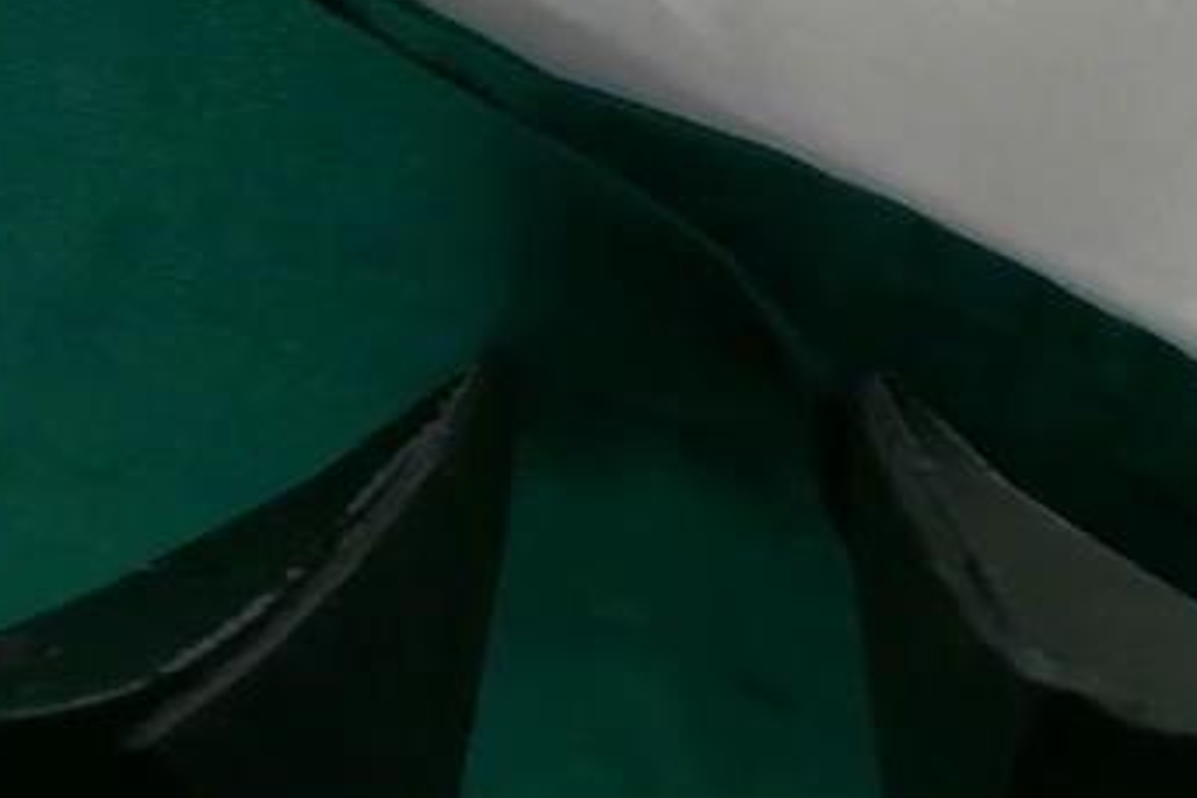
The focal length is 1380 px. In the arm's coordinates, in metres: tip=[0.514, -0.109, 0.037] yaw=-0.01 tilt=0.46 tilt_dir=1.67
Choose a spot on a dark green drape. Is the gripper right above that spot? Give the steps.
Dark green drape: pixel (61, 197)
Going straight down, the gripper lands at: (695, 328)
Error right in the image ≈ -0.077 m
Error up in the image ≈ 0.014 m
Image right, in the arm's axes = (cos(yaw), sin(yaw)) = (cos(-0.01), sin(-0.01)) = (1.000, -0.010)
Image up, in the arm's axes = (-sin(yaw), cos(yaw)) = (0.010, 1.000)
Move = error right · image right + error up · image up = -0.077 · (1.000, -0.010) + 0.014 · (0.010, 1.000) = (-0.077, 0.015) m
New position = tip + move = (0.514, -0.109) + (-0.077, 0.015) = (0.437, -0.094) m
Distance to move = √((-0.077)² + 0.015²) = 0.078 m
Lined up (within 0.02 m)? 0.078 ≥ 0.02, so no
